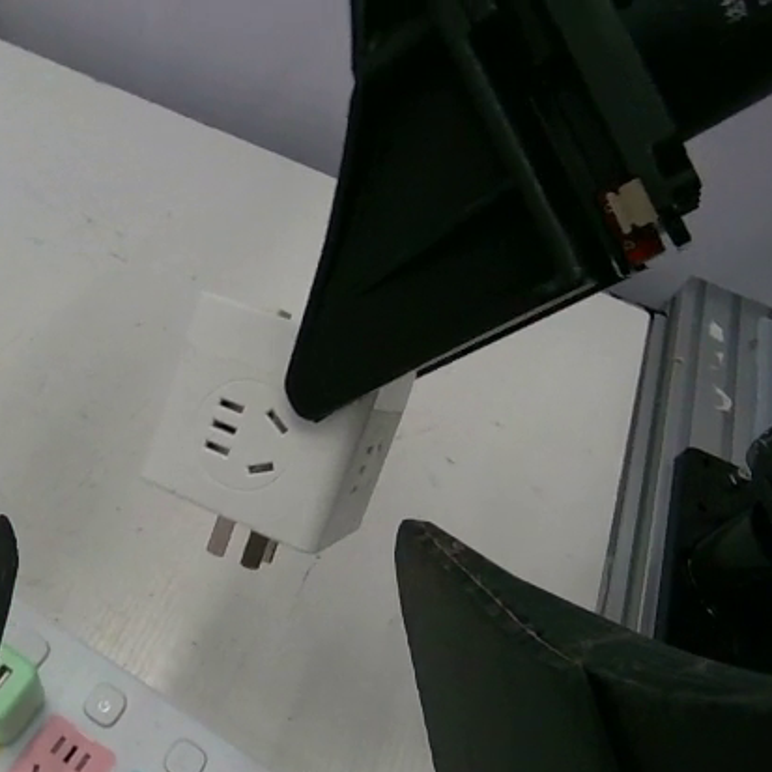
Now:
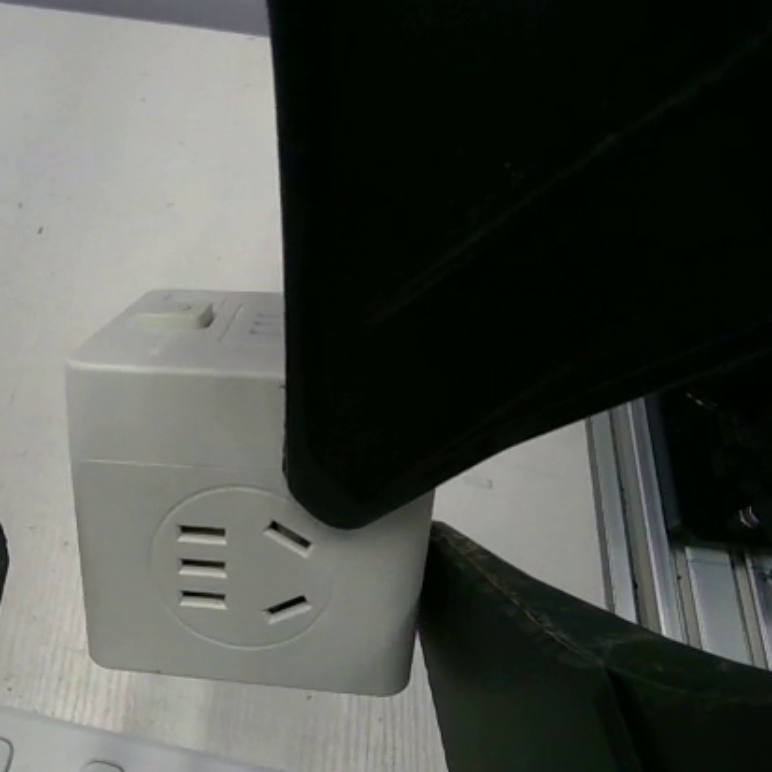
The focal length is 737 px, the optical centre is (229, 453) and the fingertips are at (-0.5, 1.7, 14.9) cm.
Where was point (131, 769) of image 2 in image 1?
[133, 702]
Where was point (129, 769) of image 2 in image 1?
[131, 701]
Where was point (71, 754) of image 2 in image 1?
[92, 673]
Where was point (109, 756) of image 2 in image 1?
[119, 685]
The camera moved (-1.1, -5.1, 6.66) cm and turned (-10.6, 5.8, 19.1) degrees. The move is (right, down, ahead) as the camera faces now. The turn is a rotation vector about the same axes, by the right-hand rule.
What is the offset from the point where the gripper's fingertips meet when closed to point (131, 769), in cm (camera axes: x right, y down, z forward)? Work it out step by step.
Match in image 1: (133, 702)
Lens distortion: small
With the camera's turn undone = (133, 702) rotated by (10.6, -5.8, -19.1) degrees = (126, 591)
Disparity in y = 591 - 769 = -178 px
Pixels from centre = 591 - 453 = 138 px
Depth = (focal length × move down - pixels from centre × move ahead) / disparity = (737 × (-5.1) - 138 × 6.66) / (-178) = (-3758.7 - 919.08) / (-178) = -4677.78 / (-178) = 26.3 cm
Right of the camera = (x - centre x) × depth / focal length = (131 - 229) × 26.3 / 737 = -3.5 cm
Down from the camera = (y - centre y) × depth / focal length = (769 - 453) × 26.3 / 737 = 11.3 cm
From the fingertips = (right, down, depth) - fingertips = (-3.5, 11.3, 26.3) - (-0.5, 1.7, 14.9) = (-3.0, 9.6, 11.4) cm
Between the fingers? no
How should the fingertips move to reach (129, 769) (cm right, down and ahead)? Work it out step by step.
Match in image 1: (131, 701)
Lens distortion: small
With the camera's turn undone = (131, 701) rotated by (10.6, -5.8, -19.1) degrees = (124, 591)
Disparity in y = 591 - 769 = -178 px
Pixels from centre = 591 - 453 = 138 px
Depth = (focal length × move down - pixels from centre × move ahead) / disparity = (737 × (-5.1) - 138 × 6.66) / (-178) = (-3758.7 - 919.08) / (-178) = -4677.78 / (-178) = 26.3 cm
Right of the camera = (x - centre x) × depth / focal length = (129 - 229) × 26.3 / 737 = -3.6 cm
Down from the camera = (y - centre y) × depth / focal length = (769 - 453) × 26.3 / 737 = 11.3 cm
From the fingertips = (right, down, depth) - fingertips = (-3.6, 11.3, 26.3) - (-0.5, 1.7, 14.9) = (-3.1, 9.6, 11.4) cm
Between the fingers? no
